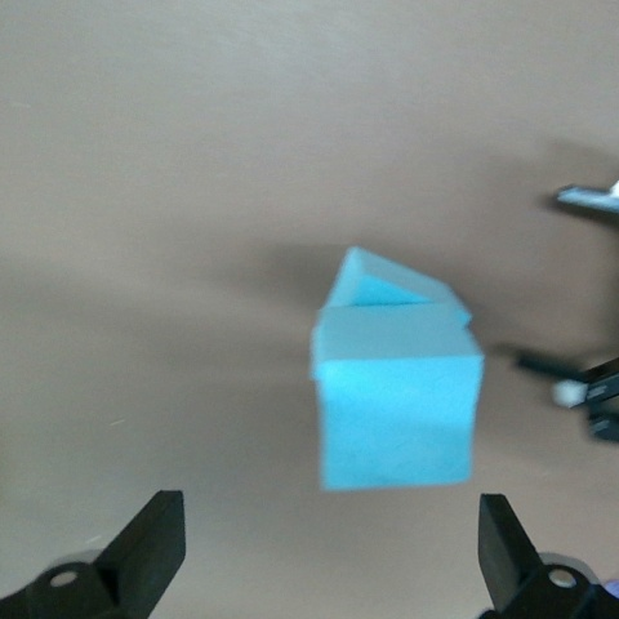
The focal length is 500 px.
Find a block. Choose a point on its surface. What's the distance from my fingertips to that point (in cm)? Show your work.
Where the fingertips would meet: pixel (333, 504), depth ≈ 16.4 cm
Block: pixel (396, 368), depth ≈ 19.1 cm
Ahead = object depth - fingertip depth = 19.1 - 16.4 = 2.7 cm
Right of the fingertips ≈ 2.2 cm
Down from the fingertips ≈ -4.2 cm
Total distance = √(ahead² + right² + down²) = √(2.7² + 2.2² + (-4.2)²) = 5.5 cm
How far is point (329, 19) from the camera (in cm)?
25.2
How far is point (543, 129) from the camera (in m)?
0.280
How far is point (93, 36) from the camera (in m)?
0.246
